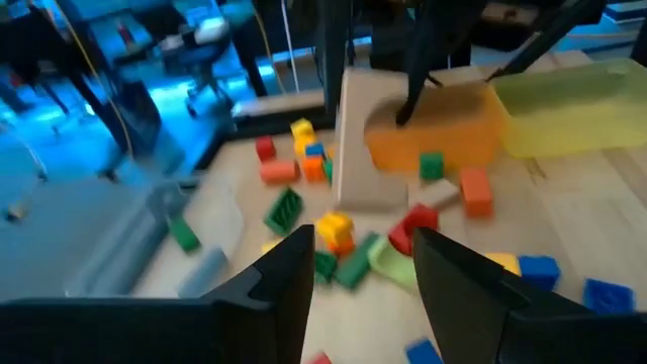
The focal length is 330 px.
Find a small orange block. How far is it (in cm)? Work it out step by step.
Pixel: (313, 162)
Opposite edges: (311, 156), (315, 181)
Span in pixels = √((315 − 311)² + (181 − 156)²) = 25 px
Physical span ≈ 4.0 cm
Distance = focal length × physical span ÷ span in pixels = 330 × 4.0 ÷ 25 = 52.8 cm
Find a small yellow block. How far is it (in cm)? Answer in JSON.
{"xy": [334, 226], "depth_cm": 38.4}
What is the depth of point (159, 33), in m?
2.117
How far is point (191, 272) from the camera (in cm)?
40.2
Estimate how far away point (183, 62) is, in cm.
292.8
